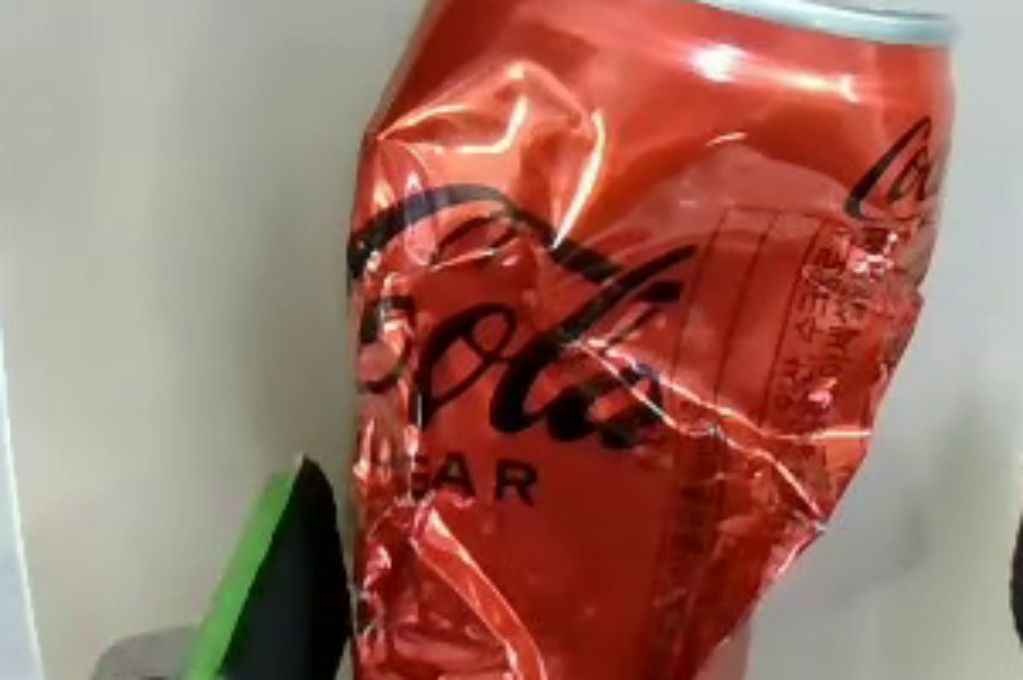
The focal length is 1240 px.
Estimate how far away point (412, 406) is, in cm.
10.8
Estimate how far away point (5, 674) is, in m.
1.096
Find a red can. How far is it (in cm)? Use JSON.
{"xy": [637, 358], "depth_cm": 10.5}
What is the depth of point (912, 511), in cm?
15.7
